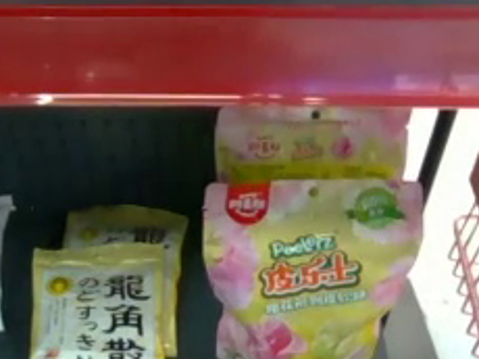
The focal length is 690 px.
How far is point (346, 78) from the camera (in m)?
0.272
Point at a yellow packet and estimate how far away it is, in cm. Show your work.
Location: (96, 345)
Edge pixels: (31, 334), (158, 331)
Size in the image = sqrt((158 - 31)^2 + (334 - 331)^2) = 127 px
Actual size: about 11.9 cm
Distance from the camera = focal length * actual size / size in the image = 690 * 11.9 / 127 = 64.7 cm
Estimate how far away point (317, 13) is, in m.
0.263
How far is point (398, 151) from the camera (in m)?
0.590
